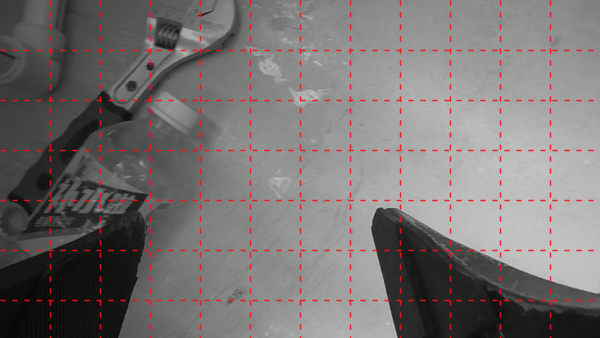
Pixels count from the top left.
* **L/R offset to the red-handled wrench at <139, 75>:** left by 4.1 inches
